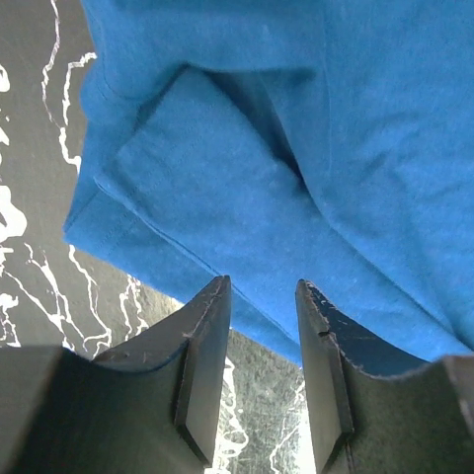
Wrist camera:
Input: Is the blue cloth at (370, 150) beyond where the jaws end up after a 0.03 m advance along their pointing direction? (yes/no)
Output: Yes.
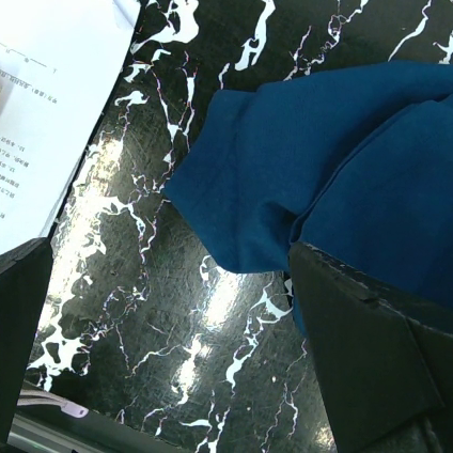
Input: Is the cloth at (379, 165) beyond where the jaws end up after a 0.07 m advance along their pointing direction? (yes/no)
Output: Yes.
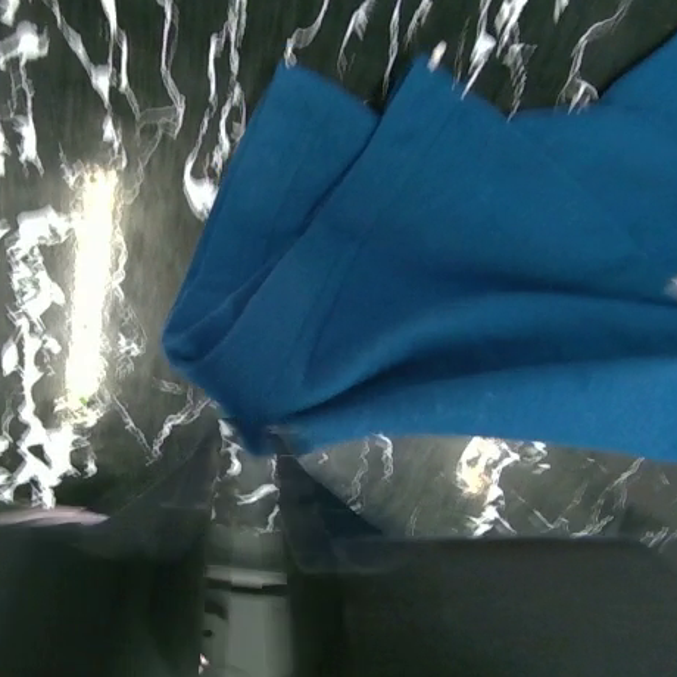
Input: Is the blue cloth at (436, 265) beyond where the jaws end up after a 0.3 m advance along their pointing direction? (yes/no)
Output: No.
